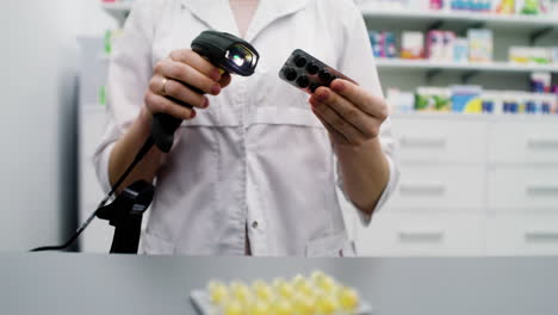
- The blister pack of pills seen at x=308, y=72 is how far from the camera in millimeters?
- 869 mm
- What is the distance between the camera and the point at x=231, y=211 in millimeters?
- 1062 mm
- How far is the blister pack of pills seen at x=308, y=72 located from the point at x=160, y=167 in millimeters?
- 323 mm
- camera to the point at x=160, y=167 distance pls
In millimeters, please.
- 1098 mm
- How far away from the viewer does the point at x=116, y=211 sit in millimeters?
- 850 mm
